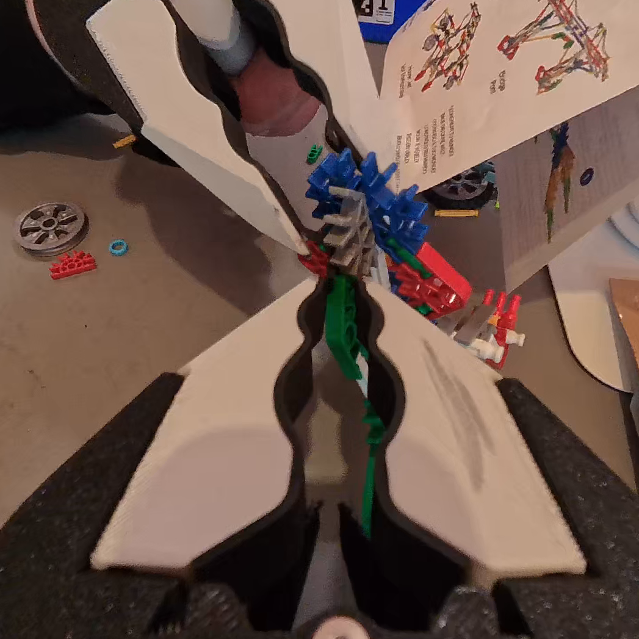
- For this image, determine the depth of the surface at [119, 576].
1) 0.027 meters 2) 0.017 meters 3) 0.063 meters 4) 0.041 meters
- 3)
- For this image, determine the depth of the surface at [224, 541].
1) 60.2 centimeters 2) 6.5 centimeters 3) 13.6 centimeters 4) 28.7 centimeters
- 2)
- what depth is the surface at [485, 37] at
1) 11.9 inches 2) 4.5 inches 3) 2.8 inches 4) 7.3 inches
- 4)
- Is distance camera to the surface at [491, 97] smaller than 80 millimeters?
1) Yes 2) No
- 2)
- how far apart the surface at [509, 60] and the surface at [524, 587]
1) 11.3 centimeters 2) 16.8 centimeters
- 2)
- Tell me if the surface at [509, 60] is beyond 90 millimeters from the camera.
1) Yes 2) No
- 1)
